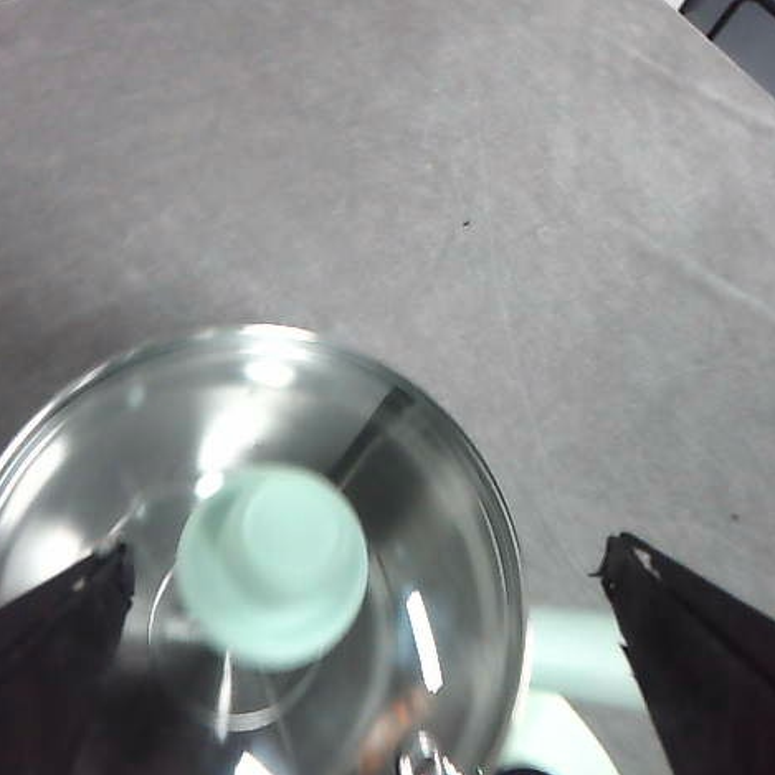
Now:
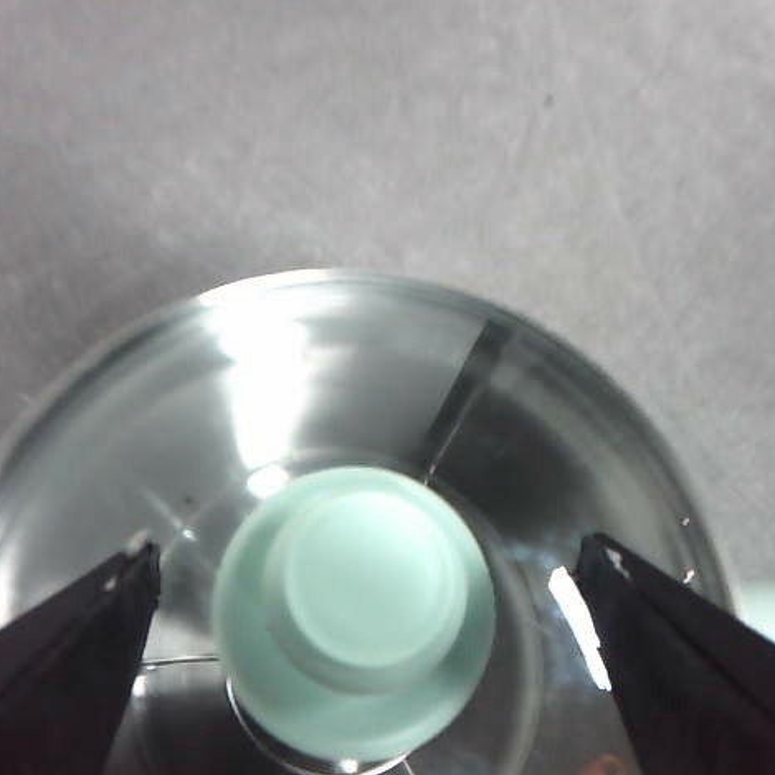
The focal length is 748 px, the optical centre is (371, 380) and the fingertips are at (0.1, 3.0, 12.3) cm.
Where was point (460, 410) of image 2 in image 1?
[364, 450]
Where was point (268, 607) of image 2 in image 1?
[226, 540]
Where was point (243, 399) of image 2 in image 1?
[205, 416]
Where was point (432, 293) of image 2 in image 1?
[360, 359]
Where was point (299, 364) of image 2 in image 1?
[253, 394]
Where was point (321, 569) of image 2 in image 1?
[266, 518]
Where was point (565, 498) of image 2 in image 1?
[428, 522]
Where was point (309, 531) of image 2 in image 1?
[262, 495]
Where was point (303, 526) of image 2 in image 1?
[257, 494]
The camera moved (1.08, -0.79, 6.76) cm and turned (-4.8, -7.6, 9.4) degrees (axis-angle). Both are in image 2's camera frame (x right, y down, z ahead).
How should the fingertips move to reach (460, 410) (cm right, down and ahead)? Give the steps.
Same point in image 1: (364, 450)
Lens distortion: small
Without the rotation = (364, 450) rotated by (4.8, 7.6, -9.4) degrees = (470, 380)
Parallax in y = 380 - 410 = -30 px
Pixels from centre = 380 - 380 = 0 px
Depth = (focal length * move down - pixels from centre * move ahead) / parallax = (748 * (-0.79) - 0 * 6.76) / (-30) = (-590.92 - 0) / (-30) = -590.92 / (-30) = 19.7 cm
Right of the camera = (x - centre x) * depth / focal length = (460 - 371) * 19.7 / 748 = 2.3 cm
Down from the camera = (y - centre y) * depth / focal length = (410 - 380) * 19.7 / 748 = 0.8 cm
Offset = (right, down, depth) - fingertips = (2.3, 0.8, 19.7) - (0.1, 3.0, 12.3) = (2.2, -2.2, 7.4) cm
Between the fingers? no
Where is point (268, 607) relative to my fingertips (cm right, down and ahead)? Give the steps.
Same point in image 1: (226, 540)
Lens distortion: small
Without the rotation = (226, 540) rotated by (4.8, 7.6, -9.4) degrees = (350, 487)
Parallax in y = 487 - 607 = -120 px
Pixels from centre = 487 - 380 = 107 px
Depth = (focal length * move down - pixels from centre * move ahead) / parallax = (748 * (-0.79) - 107 * 6.76) / (-120) = (-590.92 - 723.32) / (-120) = -1314.24 / (-120) = 11.0 cm
Right of the camera = (x - centre x) * depth / focal length = (268 - 371) * 11.0 / 748 = -1.5 cm
Down from the camera = (y - centre y) * depth / focal length = (607 - 380) * 11.0 / 748 = 3.3 cm
Offset = (right, down, depth) - fingertips = (-1.5, 3.3, 11.0) - (0.1, 3.0, 12.3) = (-1.6, 0.3, -1.3) cm
Between the fingers? yes
